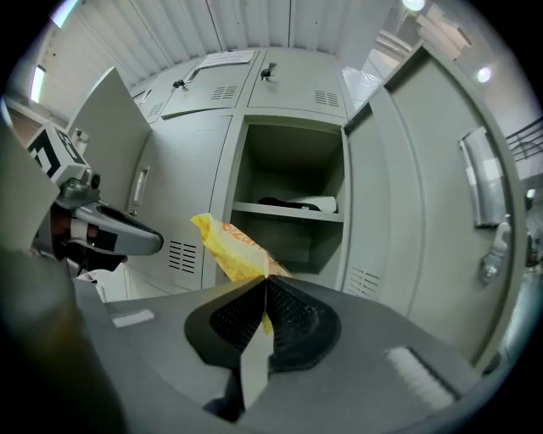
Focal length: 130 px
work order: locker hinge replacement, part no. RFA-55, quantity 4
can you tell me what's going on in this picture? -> a gripper is in front of a row of grey metal lockers, with something yellow and crinkly at its fingertips. one locker in the middle is open, showing a shelf with a dark and white item on it. another robotic-looking device with a black and white marker is on the left.
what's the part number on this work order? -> the part number is RFA-55.
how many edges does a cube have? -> twelve edges
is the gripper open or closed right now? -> it looks closed, with its fingertips pinched together.
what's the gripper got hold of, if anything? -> a crinkly yellow packet or wrapper
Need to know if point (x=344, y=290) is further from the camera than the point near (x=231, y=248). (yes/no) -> Yes
